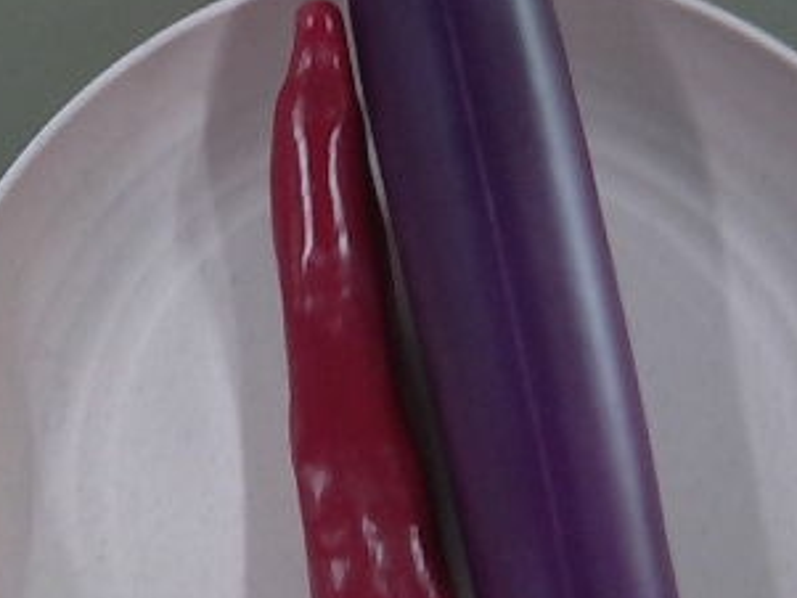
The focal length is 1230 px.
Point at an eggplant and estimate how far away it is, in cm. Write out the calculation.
Position in the image: (496, 213)
Endpoints: (421, 366), (622, 322)
Span in the image = sqrt((622 - 421)^2 + (366 - 322)^2) = 206 px
Actual span ≈ 3.8 cm
Depth = focal length * actual span / span in the image = 1230 * 3.8 / 206 = 22.7 cm
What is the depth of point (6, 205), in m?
0.25
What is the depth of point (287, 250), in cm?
25.7
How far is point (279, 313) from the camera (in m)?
0.27
